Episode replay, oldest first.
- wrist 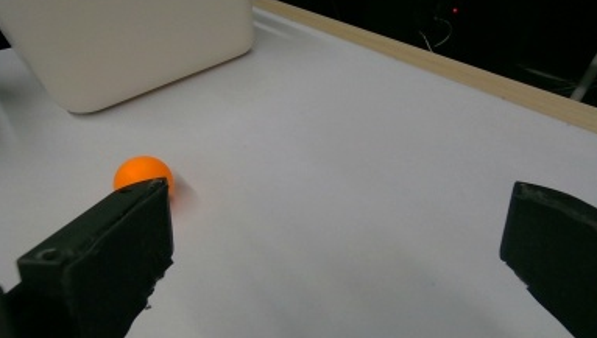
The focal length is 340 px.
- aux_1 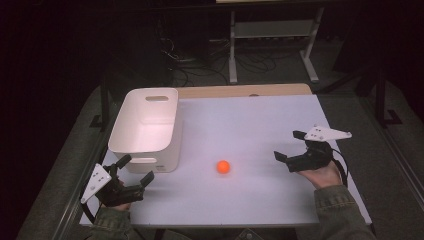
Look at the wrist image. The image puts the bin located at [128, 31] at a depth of 12.8 inches.
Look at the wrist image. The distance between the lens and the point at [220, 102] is 14.4 inches.
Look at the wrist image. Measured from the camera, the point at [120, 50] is 13.0 inches away.
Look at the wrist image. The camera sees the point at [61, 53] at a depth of 11.8 inches.
